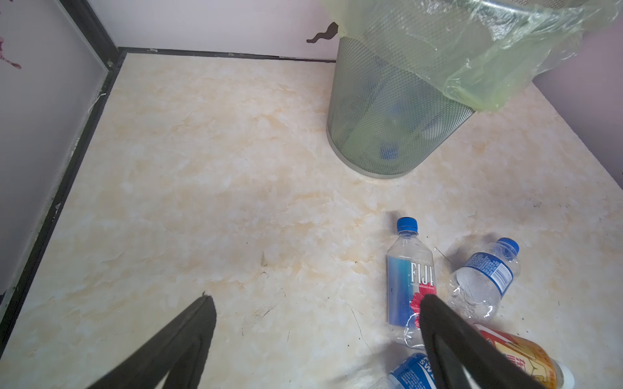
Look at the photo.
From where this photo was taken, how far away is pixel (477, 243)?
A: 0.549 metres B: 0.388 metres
B: 0.388 metres
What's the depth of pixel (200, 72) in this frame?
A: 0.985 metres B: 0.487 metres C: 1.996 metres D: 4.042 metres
B: 0.487 metres
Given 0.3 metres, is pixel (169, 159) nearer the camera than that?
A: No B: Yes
A: No
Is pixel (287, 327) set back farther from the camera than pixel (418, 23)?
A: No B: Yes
B: Yes
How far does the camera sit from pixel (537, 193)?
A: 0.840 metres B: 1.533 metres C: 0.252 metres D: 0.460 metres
D: 0.460 metres
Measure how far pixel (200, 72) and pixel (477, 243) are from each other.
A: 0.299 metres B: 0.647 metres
B: 0.647 metres
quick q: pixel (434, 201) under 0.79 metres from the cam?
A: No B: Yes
B: Yes
